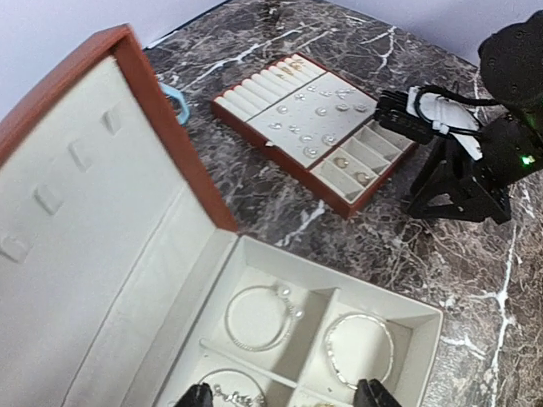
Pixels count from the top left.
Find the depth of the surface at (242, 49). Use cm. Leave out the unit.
49.2
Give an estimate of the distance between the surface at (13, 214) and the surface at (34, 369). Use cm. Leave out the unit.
8.1
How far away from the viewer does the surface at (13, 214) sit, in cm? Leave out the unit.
11.6
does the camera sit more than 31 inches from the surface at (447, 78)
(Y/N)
N
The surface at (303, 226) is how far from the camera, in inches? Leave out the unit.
13.1
